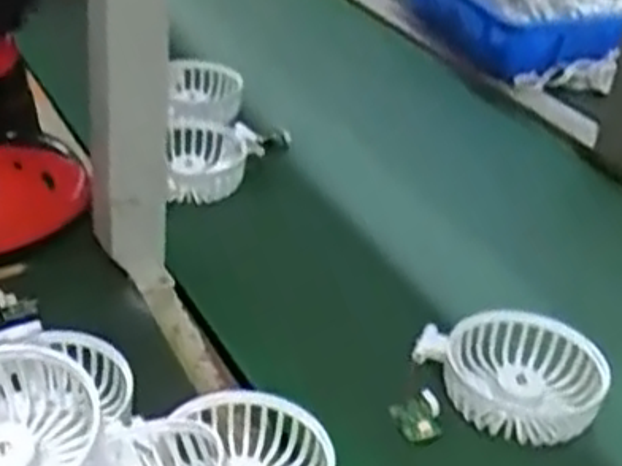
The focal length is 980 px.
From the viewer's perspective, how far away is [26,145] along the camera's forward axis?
2.216ft

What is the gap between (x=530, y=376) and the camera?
0.588m

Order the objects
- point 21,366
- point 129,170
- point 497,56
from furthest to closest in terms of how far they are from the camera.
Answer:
point 497,56
point 129,170
point 21,366

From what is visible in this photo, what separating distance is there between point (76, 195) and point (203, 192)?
3.78 inches

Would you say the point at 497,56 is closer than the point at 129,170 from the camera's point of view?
No

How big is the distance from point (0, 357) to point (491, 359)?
0.305 meters

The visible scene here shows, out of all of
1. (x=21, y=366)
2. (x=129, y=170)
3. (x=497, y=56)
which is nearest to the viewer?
(x=21, y=366)

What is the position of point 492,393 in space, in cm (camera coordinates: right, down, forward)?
(10.2, 9.2, 57.1)

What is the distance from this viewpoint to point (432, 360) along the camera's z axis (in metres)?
0.582

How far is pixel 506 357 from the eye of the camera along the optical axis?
0.603 meters

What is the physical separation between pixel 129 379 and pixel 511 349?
0.763ft

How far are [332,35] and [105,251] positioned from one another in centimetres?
59.0

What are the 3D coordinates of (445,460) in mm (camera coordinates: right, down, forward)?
(76, 132, 576)

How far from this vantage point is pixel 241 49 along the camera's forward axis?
45.97 inches

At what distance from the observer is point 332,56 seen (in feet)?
3.724

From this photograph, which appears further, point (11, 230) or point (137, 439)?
point (11, 230)

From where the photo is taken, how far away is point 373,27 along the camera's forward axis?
45.04 inches

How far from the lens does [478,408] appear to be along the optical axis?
569 millimetres

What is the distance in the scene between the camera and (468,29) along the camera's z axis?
3.261 feet

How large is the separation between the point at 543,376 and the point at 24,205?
0.358m

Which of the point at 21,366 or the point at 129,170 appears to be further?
the point at 129,170

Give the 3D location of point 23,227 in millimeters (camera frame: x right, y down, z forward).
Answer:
(-205, -4, 677)

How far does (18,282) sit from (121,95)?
0.150 metres
